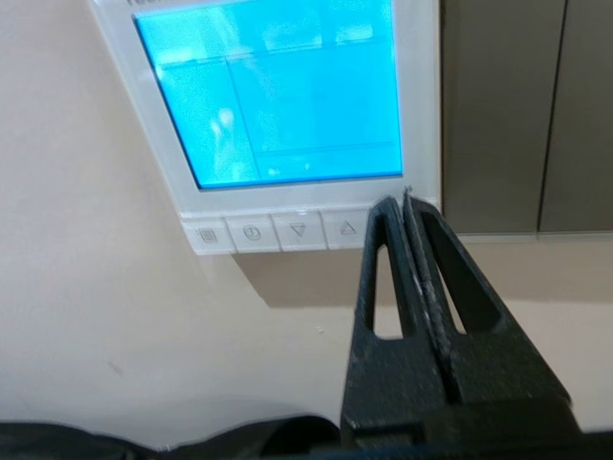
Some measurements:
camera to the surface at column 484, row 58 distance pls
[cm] Its depth is about 9.4cm.
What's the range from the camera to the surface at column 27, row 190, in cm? The surface at column 27, row 190 sits about 16.2cm away.
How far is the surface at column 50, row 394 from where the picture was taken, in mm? 249mm or so.
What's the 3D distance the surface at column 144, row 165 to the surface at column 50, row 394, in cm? Roughly 18.0cm.
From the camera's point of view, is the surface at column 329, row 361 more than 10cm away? Yes
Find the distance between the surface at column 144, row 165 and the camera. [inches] Close to 5.7in.
